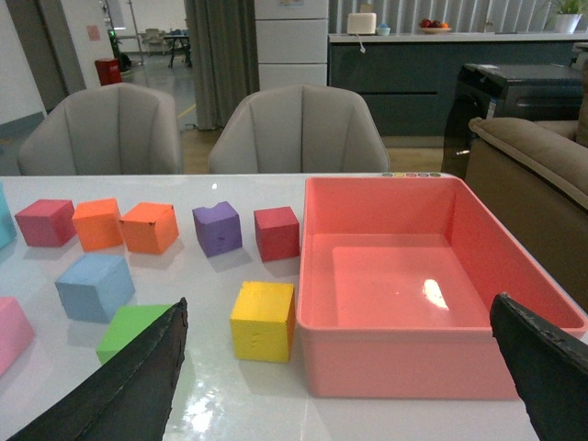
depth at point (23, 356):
42 centimeters.
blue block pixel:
(95, 287)
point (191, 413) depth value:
35 centimeters.
